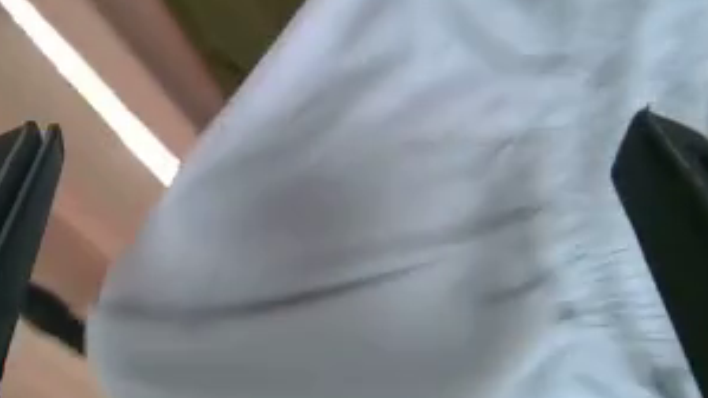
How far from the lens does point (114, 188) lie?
85.0 cm

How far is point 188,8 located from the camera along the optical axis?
756 millimetres

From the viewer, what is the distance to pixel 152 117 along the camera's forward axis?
79.9 cm

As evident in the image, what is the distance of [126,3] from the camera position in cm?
73.3

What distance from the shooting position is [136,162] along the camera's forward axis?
2.732 ft

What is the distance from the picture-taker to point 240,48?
76.8 centimetres
